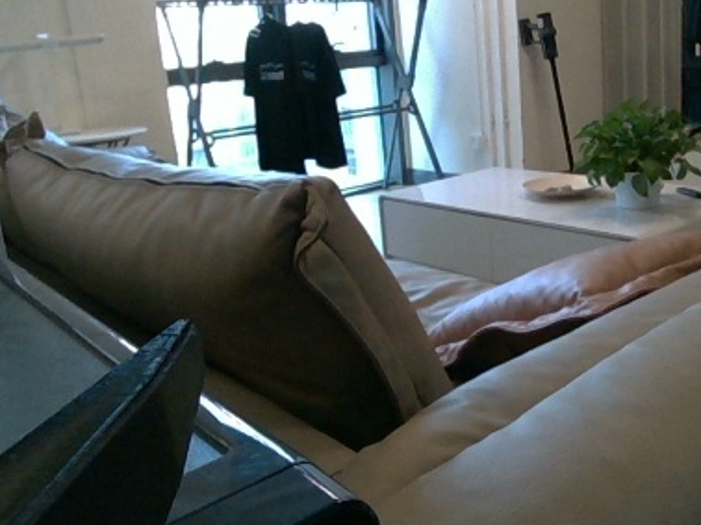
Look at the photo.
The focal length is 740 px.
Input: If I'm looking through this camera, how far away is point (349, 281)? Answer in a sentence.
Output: Point (349, 281) has a depth from the camera of 65.8 cm.
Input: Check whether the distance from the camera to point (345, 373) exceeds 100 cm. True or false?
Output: false
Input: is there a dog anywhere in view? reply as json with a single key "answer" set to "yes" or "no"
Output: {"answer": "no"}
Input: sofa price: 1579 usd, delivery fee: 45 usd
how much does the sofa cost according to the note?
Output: the sofa costs 1579 usd.
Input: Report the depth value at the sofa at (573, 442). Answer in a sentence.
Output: From the look of it, the sofa at (573, 442) is 51.3 cm from the camera.
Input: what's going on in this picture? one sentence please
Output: a living room seen from behind a tan sofa, with a white table, a leafy plant and dark clothes hanging on a rack by a bright window.
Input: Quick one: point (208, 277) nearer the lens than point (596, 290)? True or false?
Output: true
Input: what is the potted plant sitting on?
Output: the potted plant is on the white table.
